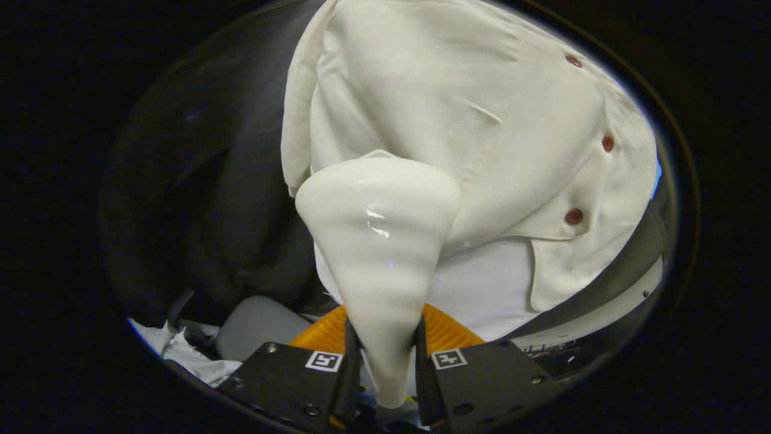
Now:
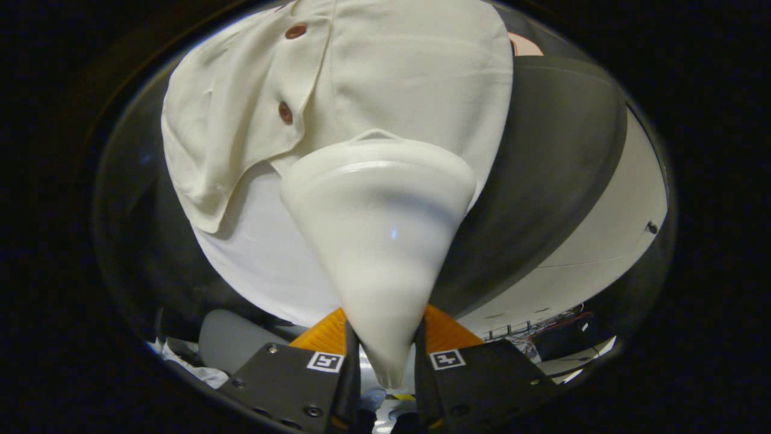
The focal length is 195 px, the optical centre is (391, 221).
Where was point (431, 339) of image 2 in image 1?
on the gripper
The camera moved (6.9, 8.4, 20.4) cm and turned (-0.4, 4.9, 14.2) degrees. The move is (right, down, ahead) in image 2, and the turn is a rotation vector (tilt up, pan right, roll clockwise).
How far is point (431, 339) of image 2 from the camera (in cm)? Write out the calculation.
Match in image 1: it moves with the camera, so can't triangulate
Depth ~ 8.2 cm
